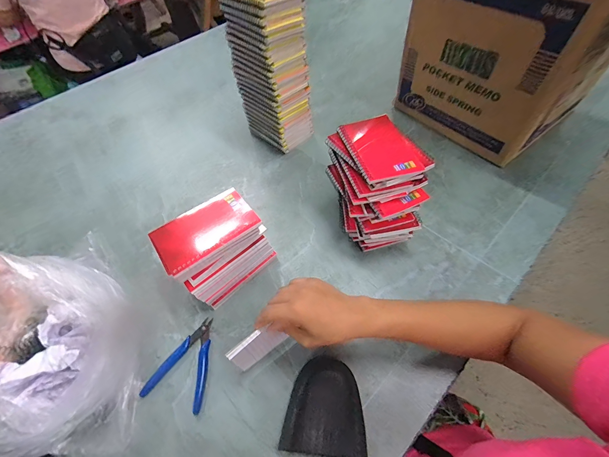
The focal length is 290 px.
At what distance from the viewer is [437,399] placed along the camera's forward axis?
0.380 metres

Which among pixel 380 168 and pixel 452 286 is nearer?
pixel 380 168

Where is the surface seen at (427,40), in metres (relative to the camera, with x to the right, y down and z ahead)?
(0.234, -0.357, 0.554)

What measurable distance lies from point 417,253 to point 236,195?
0.313 metres

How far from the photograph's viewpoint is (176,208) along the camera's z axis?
0.596 m

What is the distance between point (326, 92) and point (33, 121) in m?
0.839

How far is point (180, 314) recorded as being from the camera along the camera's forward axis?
1.513ft

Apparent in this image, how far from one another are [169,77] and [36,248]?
602 mm

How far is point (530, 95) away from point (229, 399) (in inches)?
25.88

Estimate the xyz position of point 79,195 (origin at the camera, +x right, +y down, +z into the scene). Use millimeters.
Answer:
(-504, -74, 651)

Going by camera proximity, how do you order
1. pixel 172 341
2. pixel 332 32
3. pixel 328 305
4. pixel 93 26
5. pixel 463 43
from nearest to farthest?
pixel 328 305, pixel 172 341, pixel 463 43, pixel 332 32, pixel 93 26

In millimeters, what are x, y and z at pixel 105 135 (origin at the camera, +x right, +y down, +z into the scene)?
(-530, -248, 773)

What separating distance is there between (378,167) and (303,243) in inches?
7.75

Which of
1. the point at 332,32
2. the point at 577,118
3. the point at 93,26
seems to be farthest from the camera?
the point at 93,26

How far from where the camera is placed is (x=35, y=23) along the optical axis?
1252 mm

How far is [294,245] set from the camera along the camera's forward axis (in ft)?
1.716

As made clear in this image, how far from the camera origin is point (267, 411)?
0.383m

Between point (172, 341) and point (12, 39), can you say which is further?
point (12, 39)

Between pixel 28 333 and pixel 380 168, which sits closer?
pixel 380 168

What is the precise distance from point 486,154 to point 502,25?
231 mm

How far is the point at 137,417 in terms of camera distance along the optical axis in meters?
0.387

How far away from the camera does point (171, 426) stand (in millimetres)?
381

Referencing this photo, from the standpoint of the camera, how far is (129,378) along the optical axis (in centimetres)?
39.8
